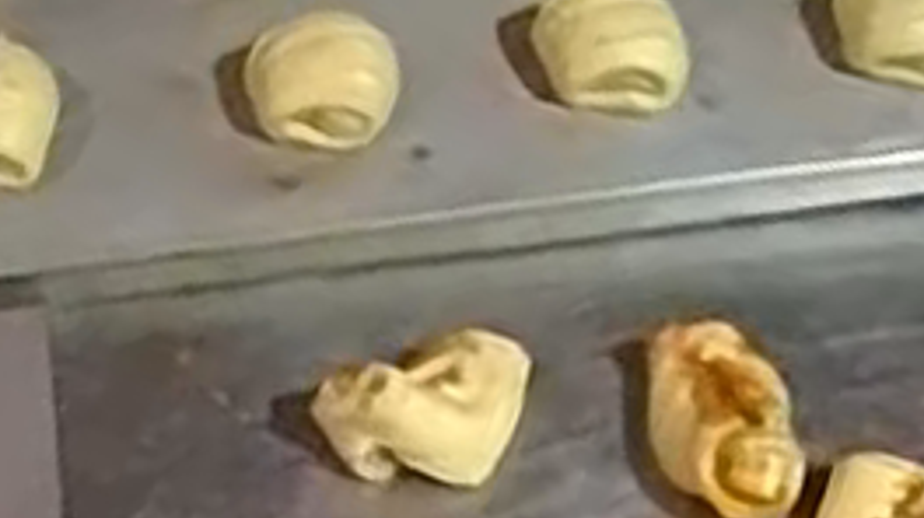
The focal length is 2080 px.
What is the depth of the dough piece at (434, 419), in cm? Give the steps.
Opposite edges: (308, 409), (524, 409)
Physical size ≈ 7.9 cm
Size in pixels = 524 - 308 = 216 px
Depth = focal length × physical size / size in pixels = 2080 × 7.9 / 216 = 76.1 cm
